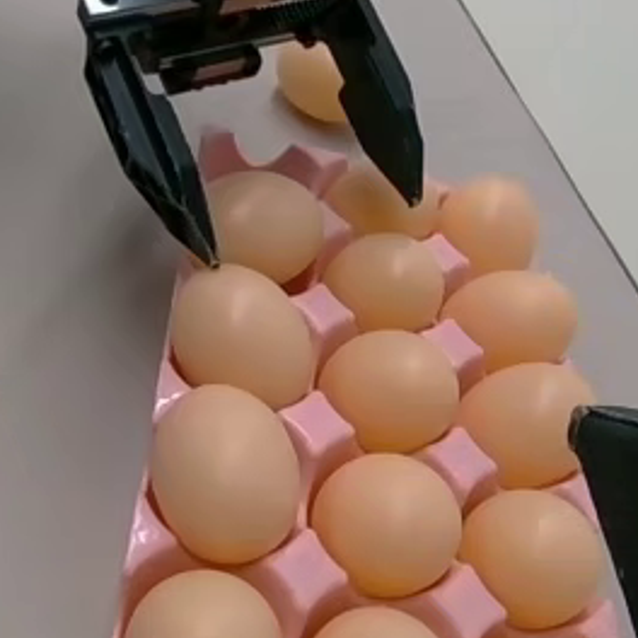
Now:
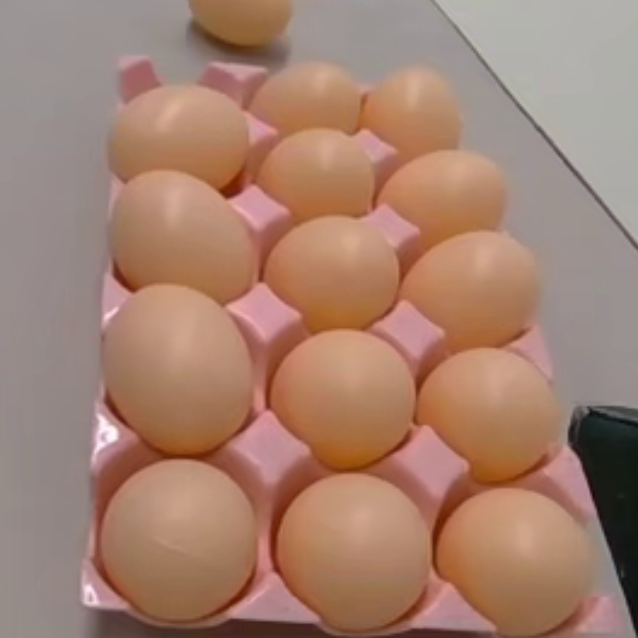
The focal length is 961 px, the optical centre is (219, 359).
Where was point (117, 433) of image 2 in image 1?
[155, 533]
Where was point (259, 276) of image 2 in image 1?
[315, 383]
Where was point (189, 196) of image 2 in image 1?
[255, 295]
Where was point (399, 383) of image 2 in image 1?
[445, 515]
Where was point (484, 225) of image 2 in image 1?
[548, 356]
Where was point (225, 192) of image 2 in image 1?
[291, 288]
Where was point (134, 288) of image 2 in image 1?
[191, 384]
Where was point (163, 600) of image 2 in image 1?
out of view
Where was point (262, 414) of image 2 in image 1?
[303, 531]
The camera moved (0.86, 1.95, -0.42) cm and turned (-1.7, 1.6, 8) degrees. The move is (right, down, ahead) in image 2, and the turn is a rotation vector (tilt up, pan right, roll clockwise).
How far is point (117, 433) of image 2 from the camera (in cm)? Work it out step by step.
In image 1: (155, 533)
Lens distortion: small
Without the rotation = (155, 533) rotated by (1.7, -1.6, -8) degrees = (151, 513)
Shift in y = 513 - 433 = 80 px
Pixels from centre = 513 - 359 = 154 px
Depth = (focal length * move down - pixels from centre * move ahead) / shift = (961 * 1.95 - 154 * (-0.42)) / 80 = (1873.95 - (-64.68)) / 80 = 1938.63 / 80 = 24.2 cm
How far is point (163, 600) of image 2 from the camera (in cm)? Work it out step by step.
In image 1: out of view, so can't triangulate
Depth: about 21.7 cm
